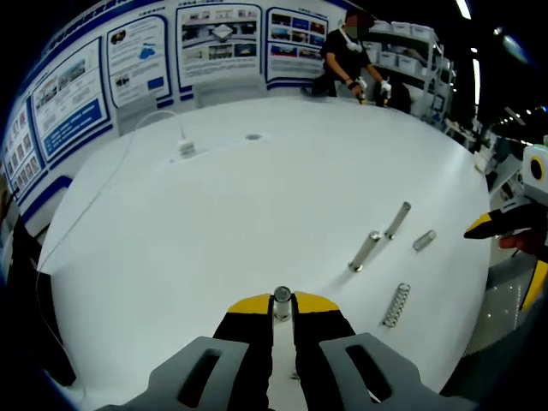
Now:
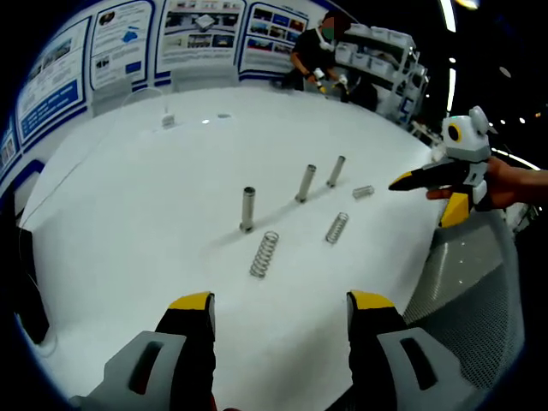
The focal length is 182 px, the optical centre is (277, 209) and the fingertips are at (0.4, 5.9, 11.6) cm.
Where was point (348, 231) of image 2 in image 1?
[410, 304]
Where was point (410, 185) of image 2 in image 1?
[487, 231]
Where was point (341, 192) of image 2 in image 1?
[399, 242]
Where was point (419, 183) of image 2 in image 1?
[496, 229]
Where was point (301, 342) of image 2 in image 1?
out of view
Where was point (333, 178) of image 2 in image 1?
[393, 229]
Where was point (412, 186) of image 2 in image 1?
[489, 232]
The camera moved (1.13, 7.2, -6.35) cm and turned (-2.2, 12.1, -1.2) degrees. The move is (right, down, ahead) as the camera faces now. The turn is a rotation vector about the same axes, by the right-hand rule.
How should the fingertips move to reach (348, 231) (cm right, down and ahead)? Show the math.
Same point in image 1: (410, 304)
Lens distortion: too large to triangulate
Depth ≈ 23.9 cm
Right of the camera ≈ 10.0 cm
Down from the camera ≈ 3.0 cm
Offset = (right, down, depth) - fingertips = (10.0, 3.0, 23.9) - (0.4, 5.9, 11.6) = (9.6, -2.9, 12.3) cm
Between the fingers? no
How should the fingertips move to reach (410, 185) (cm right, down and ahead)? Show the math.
Same point in image 1: (487, 231)
Lens distortion: too large to triangulate
Depth ≈ 23.1 cm
Right of the camera ≈ 21.2 cm
Down from the camera ≈ -3.9 cm
Offset = (right, down, depth) - fingertips = (21.2, -3.9, 23.1) - (0.4, 5.9, 11.6) = (20.8, -9.8, 11.5) cm
Between the fingers? no
